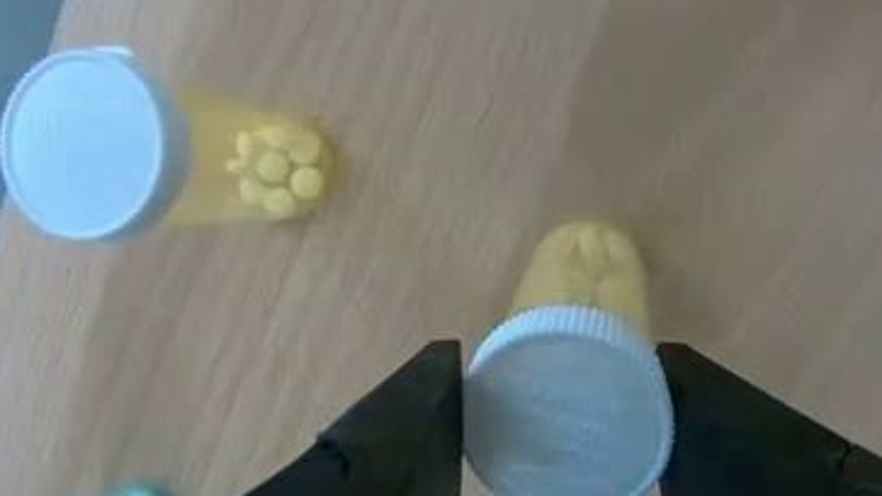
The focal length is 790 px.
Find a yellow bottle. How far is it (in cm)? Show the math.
Pixel: (564, 397)
Edge pixels: (467, 373), (664, 373)
Size in the image = 664 - 467 = 197 px
True size ≈ 2.3 cm
Depth = focal length * true size / size in the image = 790 * 2.3 / 197 = 9.2 cm
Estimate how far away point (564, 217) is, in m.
0.157
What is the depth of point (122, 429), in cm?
17.9
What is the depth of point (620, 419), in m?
0.090
